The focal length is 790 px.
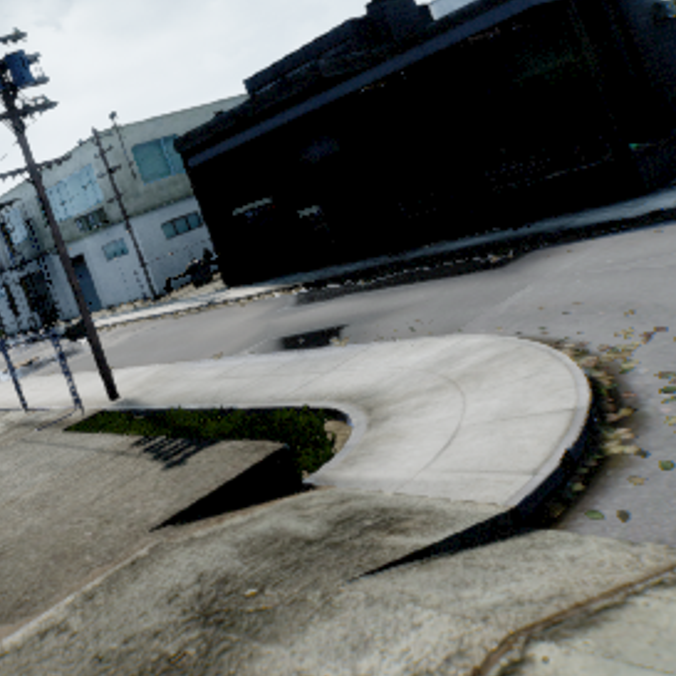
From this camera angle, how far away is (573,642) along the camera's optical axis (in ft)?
16.7

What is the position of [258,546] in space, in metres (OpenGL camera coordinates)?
(-0.79, -1.85, -7.69)

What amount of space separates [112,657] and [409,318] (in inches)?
493

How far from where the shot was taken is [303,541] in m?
7.67

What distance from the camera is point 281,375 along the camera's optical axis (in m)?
15.9

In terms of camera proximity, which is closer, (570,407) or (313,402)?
(570,407)

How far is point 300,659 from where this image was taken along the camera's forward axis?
18.5 feet

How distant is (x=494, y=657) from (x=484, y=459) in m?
4.10

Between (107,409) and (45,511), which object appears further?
(107,409)

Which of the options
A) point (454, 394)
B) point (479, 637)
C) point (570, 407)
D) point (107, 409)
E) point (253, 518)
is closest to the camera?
point (479, 637)

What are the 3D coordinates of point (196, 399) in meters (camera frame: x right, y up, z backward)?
(-2.93, -1.20, -16.24)

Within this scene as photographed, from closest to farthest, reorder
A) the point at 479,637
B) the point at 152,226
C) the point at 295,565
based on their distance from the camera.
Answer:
1. the point at 479,637
2. the point at 295,565
3. the point at 152,226

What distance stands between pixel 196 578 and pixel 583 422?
4470mm

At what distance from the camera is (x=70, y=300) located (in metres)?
52.1

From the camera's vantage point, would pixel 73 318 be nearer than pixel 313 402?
No

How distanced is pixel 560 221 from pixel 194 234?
27624 mm

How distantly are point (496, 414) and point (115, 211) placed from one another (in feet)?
123

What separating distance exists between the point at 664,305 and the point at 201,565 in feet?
28.3

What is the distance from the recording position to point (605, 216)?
2099 cm

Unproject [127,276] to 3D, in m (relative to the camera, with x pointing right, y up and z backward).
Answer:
(-12.55, 3.66, -45.75)

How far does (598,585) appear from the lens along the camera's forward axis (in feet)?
20.1

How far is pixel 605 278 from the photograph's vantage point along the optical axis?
15.8 metres

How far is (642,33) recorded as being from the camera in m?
25.6
